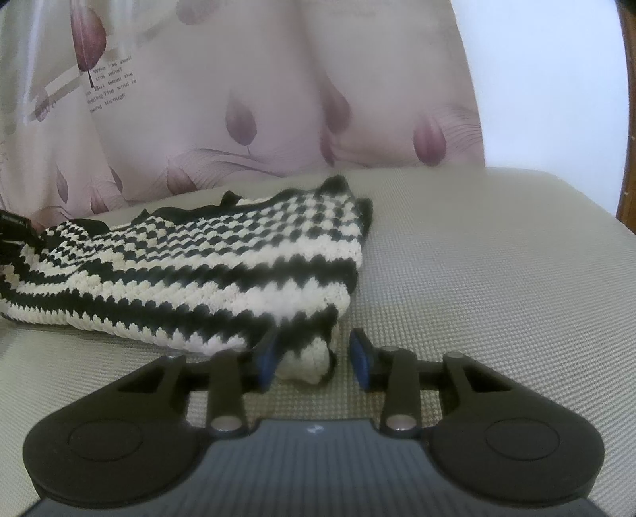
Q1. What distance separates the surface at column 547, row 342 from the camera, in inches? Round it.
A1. Roughly 5 in

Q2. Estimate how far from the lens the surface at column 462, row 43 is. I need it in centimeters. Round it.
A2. Roughly 30 cm

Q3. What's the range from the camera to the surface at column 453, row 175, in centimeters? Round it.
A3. Roughly 37 cm

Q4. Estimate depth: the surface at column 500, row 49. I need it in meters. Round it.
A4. Roughly 0.29 m

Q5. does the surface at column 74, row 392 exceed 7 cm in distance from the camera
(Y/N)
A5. Y

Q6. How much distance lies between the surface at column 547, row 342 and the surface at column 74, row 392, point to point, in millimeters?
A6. Roughly 298 mm

